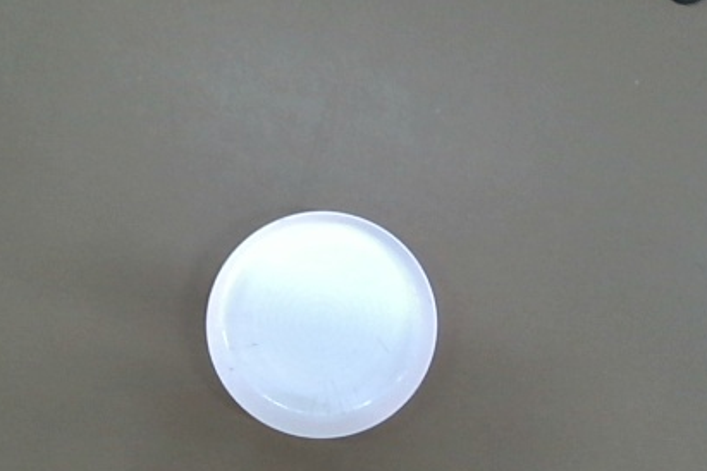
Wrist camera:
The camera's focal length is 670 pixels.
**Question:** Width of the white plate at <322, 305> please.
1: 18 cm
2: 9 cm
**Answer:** 1

